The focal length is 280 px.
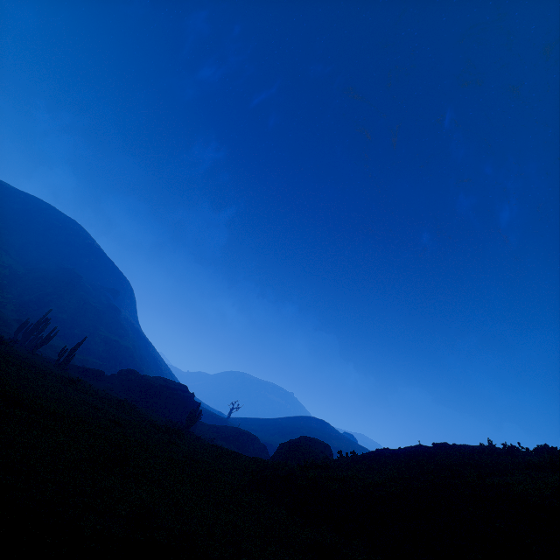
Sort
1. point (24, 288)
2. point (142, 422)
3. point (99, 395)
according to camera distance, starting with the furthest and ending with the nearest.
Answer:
point (24, 288) → point (99, 395) → point (142, 422)

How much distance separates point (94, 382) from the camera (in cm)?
3500

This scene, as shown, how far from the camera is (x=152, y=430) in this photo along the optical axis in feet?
47.1

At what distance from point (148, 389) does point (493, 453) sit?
126 feet

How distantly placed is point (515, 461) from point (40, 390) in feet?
58.9

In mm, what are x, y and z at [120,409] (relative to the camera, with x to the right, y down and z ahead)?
(-9847, 7958, 17266)

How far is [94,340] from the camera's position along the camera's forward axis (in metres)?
67.9

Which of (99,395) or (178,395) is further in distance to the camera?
(178,395)

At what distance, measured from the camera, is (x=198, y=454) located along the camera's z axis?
1186 centimetres

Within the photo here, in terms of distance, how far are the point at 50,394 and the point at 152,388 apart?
31.9 m

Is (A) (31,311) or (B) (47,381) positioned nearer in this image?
(B) (47,381)

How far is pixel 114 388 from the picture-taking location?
3825cm

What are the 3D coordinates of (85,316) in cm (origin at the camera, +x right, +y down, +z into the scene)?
(-5071, 946, 7294)

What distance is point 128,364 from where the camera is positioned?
2837 inches

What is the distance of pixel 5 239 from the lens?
78250mm

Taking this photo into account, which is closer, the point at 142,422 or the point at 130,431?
the point at 130,431

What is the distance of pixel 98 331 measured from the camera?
72312 millimetres

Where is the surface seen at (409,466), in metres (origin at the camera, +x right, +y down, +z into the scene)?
(5.42, 7.79, 11.68)

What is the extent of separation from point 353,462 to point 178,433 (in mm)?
10155

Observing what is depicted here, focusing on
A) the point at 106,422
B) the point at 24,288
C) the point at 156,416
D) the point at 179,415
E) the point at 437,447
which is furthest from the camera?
the point at 24,288

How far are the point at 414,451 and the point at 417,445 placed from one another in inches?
41.1

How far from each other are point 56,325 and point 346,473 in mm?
76295

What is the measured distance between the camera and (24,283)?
6838 centimetres
